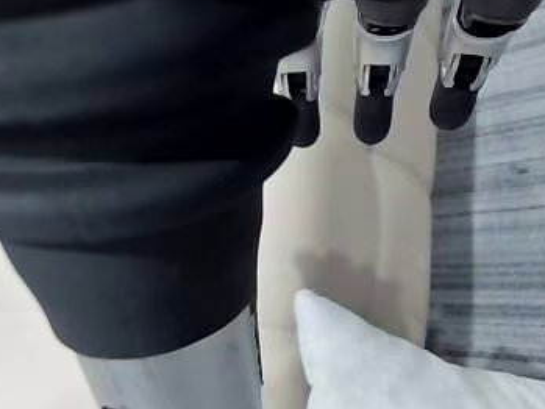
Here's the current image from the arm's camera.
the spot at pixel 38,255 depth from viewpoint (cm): 6.2
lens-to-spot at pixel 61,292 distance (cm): 6.5
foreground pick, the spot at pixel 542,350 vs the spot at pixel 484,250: spot at pixel 542,350
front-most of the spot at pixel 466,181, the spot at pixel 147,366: spot at pixel 147,366
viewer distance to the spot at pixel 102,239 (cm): 6.0
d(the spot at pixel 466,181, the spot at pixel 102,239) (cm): 66.6
